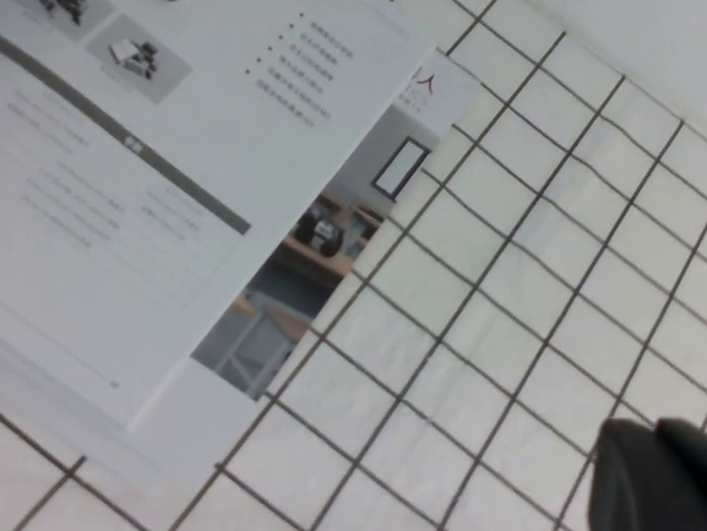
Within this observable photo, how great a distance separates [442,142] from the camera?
0.427 meters

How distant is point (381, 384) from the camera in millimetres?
362

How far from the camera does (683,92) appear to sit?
0.479 meters

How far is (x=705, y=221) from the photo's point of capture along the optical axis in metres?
0.459

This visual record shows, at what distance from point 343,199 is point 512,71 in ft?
0.496

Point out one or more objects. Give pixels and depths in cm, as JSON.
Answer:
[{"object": "colour photo strip", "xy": [295, 285], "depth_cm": 36.2}, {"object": "rover page", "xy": [136, 151], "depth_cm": 35.8}]

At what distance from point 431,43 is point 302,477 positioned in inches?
10.36

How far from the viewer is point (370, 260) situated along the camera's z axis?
0.385 meters

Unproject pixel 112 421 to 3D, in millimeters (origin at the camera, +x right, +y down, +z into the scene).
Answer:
(-102, 66, 315)

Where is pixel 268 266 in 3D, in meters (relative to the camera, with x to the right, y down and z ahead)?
(-0.041, 0.001, 0.360)

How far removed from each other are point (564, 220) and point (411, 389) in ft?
0.471

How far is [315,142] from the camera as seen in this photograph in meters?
0.393

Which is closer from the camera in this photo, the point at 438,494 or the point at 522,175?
the point at 438,494

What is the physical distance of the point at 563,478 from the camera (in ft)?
1.206

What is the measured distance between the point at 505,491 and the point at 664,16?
0.302 m

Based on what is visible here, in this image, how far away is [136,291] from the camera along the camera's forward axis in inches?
13.18
